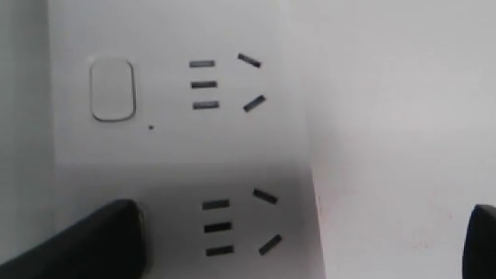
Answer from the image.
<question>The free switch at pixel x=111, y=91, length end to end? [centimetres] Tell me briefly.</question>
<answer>Roughly 1.7 centimetres.</answer>
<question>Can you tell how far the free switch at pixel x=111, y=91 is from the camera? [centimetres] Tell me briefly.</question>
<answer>Roughly 12.2 centimetres from the viewpoint.</answer>
